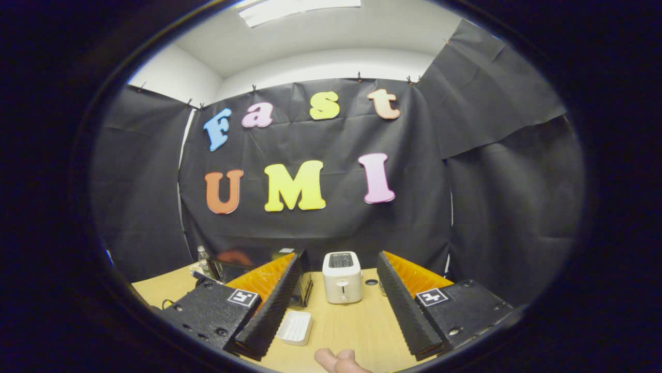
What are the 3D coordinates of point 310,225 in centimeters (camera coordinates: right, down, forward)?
(-12.1, 21.5, 86.5)

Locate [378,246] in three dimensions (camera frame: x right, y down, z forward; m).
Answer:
(0.246, 0.344, 0.820)

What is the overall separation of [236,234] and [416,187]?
1103mm

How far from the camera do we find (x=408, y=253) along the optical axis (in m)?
0.79

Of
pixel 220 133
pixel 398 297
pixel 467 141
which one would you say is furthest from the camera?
pixel 220 133

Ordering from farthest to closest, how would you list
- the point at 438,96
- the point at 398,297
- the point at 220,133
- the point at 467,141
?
the point at 220,133
the point at 438,96
the point at 467,141
the point at 398,297

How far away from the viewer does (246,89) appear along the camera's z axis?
1.00 meters

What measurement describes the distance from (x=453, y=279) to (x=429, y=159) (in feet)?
2.75

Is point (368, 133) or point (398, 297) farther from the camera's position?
point (368, 133)

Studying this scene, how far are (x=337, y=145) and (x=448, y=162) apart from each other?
0.66m

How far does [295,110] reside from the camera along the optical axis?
966mm

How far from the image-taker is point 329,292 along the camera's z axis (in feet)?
1.46

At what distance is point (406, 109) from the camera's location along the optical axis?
0.88 m

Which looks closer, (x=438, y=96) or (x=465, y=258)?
(x=465, y=258)

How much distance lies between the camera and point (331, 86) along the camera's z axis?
0.98m

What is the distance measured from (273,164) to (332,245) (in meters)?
0.62

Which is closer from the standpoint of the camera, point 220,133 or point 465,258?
point 465,258

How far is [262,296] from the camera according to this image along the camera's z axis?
0.07m

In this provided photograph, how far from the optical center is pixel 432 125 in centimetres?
85.2

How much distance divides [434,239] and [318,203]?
0.70 m

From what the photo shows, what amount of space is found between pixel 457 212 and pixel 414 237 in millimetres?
291

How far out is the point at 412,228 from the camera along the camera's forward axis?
0.82m

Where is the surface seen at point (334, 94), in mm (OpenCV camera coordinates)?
(12, -756, 970)
